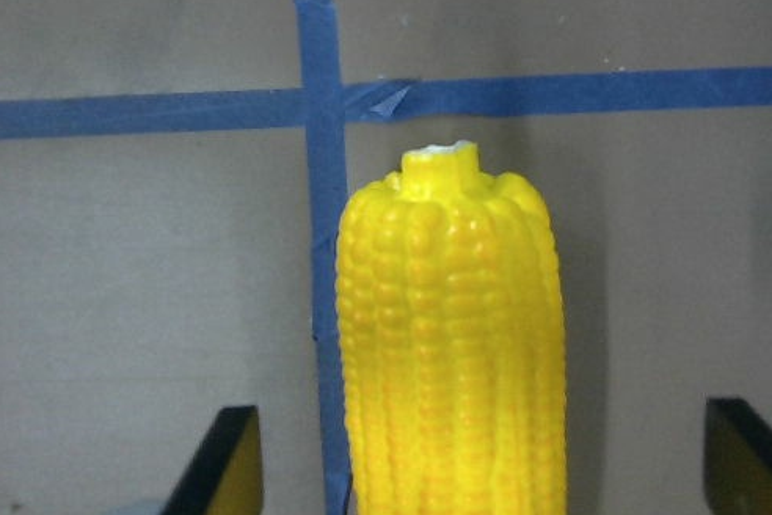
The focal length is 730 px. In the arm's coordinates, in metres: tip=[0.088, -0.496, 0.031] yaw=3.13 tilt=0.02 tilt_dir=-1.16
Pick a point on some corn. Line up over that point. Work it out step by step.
Corn: at (449, 306)
Where the gripper would land: (478, 418)
Gap right in the picture ≈ -0.005 m
Gap up in the picture ≈ 0.029 m
Picture right, in the arm's axes = (cos(yaw), sin(yaw)) = (cos(3.13), sin(3.13)) = (-1.000, 0.012)
Picture up, in the arm's axes = (-sin(yaw), cos(yaw)) = (-0.012, -1.000)
Move = gap right · picture right + gap up · picture up = -0.005 · (-1.000, 0.012) + 0.029 · (-0.012, -1.000) = (0.005, -0.029) m
Goal = tip + move = (0.088, -0.496) + (0.005, -0.029) = (0.093, -0.525) m
Length of the move = √(0.005² + (-0.029)²) = 0.029 m
Lined up to begin with (within 0.02 m)? 0.029 ≥ 0.02, so no
